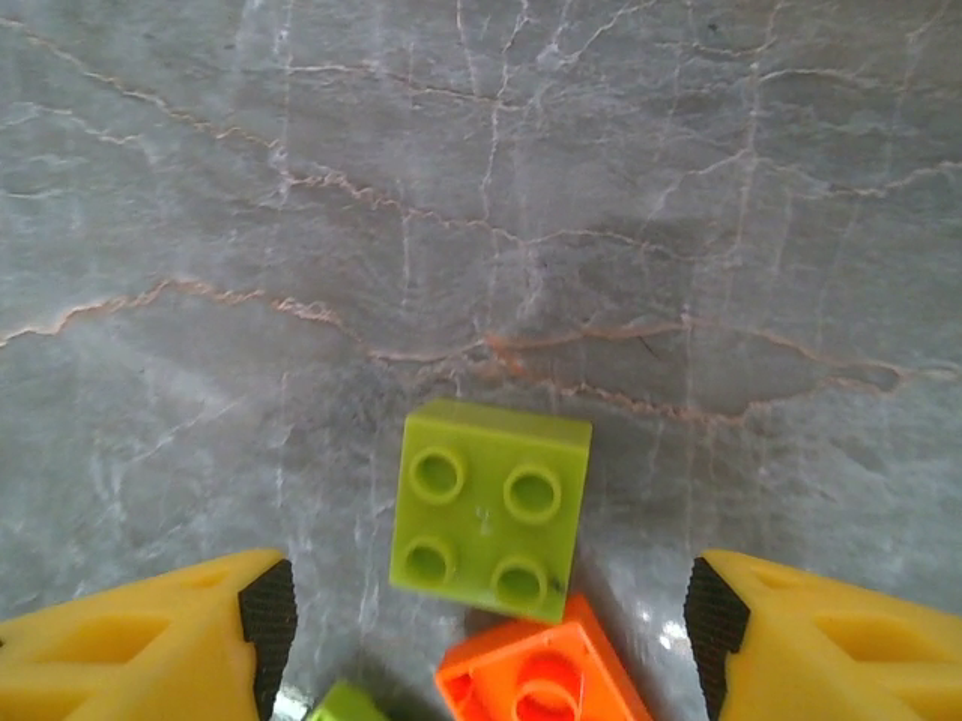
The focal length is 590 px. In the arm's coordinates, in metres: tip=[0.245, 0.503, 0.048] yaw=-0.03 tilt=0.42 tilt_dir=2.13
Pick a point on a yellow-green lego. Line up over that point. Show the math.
Yellow-green lego: at (349, 694)
Going straight down, the gripper lands at: (497, 560)
Gap right in the picture ≈ -0.037 m
Gap up in the picture ≈ -0.041 m
Picture right, in the arm's axes = (cos(yaw), sin(yaw)) = (cos(-0.03), sin(-0.03)) = (1.000, -0.030)
Picture up, in the arm's axes = (-sin(yaw), cos(yaw)) = (0.030, 1.000)
Move = gap right * picture right + gap up * picture up = -0.037 * (1.000, -0.030) + (-0.041) * (0.030, 1.000) = (-0.038, -0.040) m
New position = tip + move = (0.245, 0.503) + (-0.038, -0.040) = (0.207, 0.463) m
Distance to move = sqrt((-0.038)^2 + (-0.040)^2) = 0.055 m
Lined up already (within 0.02 m)? 0.055 >= 0.02, so no
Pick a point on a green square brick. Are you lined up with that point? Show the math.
Green square brick: at (492, 476)
Going straight down, the gripper lands at: (497, 560)
Gap right in the picture ≈ -0.001 m
Gap up in the picture ≈ 0.014 m
Picture right, in the arm's axes = (cos(yaw), sin(yaw)) = (cos(-0.03), sin(-0.03)) = (1.000, -0.030)
Picture up, in the arm's axes = (-sin(yaw), cos(yaw)) = (0.030, 1.000)
Move = gap right * picture right + gap up * picture up = -0.001 * (1.000, -0.030) + 0.014 * (0.030, 1.000) = (-0.001, 0.014) m
New position = tip + move = (0.245, 0.503) + (-0.001, 0.014) = (0.244, 0.517) m
Distance to move = sqrt((-0.001)^2 + 0.014^2) = 0.014 m
Lined up (within 0.02 m)? 0.014 < 0.02, so yes
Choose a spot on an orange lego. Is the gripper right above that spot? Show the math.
Orange lego: at (526, 669)
Going straight down, the gripper lands at: (497, 560)
Gap right in the picture ≈ 0.003 m
Gap up in the picture ≈ -0.028 m
Picture right, in the arm's axes = (cos(yaw), sin(yaw)) = (cos(-0.03), sin(-0.03)) = (1.000, -0.030)
Picture up, in the arm's axes = (-sin(yaw), cos(yaw)) = (0.030, 1.000)
Move = gap right * picture right + gap up * picture up = 0.003 * (1.000, -0.030) + (-0.028) * (0.030, 1.000) = (0.002, -0.028) m
New position = tip + move = (0.245, 0.503) + (0.002, -0.028) = (0.247, 0.475) m
Distance to move = sqrt(0.002^2 + (-0.028)^2) = 0.028 m
Lined up (within 0.02 m)? 0.028 >= 0.02, so no
